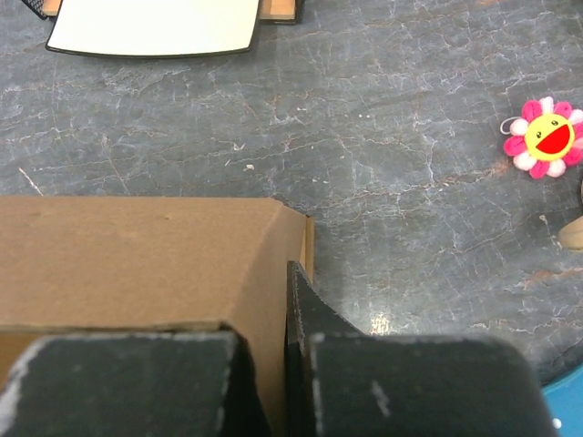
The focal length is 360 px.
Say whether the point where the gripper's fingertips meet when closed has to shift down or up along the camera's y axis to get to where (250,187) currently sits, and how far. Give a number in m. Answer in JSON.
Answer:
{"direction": "up", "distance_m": 0.052}

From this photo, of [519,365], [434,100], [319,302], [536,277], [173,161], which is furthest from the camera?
[173,161]

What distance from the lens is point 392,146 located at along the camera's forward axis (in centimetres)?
33.4

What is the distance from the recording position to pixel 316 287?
0.320 metres

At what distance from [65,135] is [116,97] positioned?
2.68 inches

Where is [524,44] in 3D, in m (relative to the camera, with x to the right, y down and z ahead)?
(0.223, -0.166, 0.334)

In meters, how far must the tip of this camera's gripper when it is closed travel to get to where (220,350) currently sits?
0.116

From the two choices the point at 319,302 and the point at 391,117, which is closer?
the point at 319,302

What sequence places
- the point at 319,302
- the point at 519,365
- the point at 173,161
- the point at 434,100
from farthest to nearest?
the point at 173,161, the point at 434,100, the point at 319,302, the point at 519,365

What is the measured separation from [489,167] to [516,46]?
0.403ft

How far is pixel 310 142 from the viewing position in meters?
0.344

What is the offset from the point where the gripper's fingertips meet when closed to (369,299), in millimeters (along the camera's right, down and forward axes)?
(72, 49, 164)

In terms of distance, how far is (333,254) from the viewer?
323 millimetres

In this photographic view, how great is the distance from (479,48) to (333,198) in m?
0.203

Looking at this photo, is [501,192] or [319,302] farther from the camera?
[501,192]

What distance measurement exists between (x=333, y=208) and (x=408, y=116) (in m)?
0.114

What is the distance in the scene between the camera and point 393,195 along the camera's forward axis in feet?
1.069

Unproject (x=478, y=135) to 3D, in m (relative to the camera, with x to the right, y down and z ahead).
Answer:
(0.174, -0.077, 0.325)

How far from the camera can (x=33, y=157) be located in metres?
0.380

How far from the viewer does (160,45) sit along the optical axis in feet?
1.134

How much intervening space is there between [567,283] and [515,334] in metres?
0.062

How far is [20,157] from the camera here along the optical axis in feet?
1.252

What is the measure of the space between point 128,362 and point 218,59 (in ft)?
1.278

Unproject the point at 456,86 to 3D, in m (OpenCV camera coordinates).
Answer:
(0.159, -0.126, 0.336)

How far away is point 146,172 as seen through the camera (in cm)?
36.0

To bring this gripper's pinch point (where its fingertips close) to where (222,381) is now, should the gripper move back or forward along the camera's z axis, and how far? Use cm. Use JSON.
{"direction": "back", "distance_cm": 11.7}

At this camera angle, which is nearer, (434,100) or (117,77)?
(434,100)
